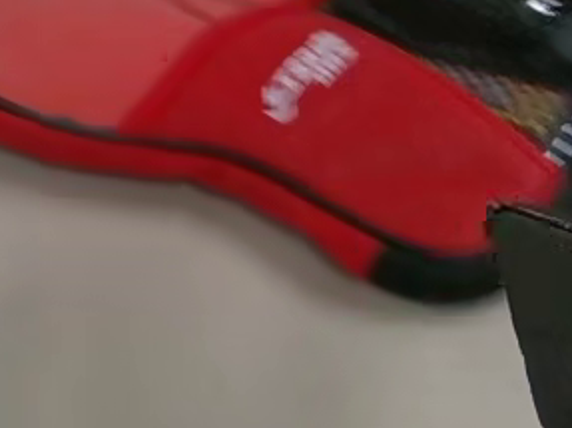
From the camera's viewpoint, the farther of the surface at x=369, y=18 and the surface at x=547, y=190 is the surface at x=369, y=18.
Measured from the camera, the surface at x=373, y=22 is 0.271 metres away.
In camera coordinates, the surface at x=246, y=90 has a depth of 0.248 metres.
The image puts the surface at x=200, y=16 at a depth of 0.279 metres.
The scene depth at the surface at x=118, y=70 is 0.264 metres.
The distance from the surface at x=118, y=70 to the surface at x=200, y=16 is 0.038 metres.
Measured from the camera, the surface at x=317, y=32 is 0.256 metres away.
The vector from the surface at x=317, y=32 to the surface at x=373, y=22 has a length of 0.025 metres.
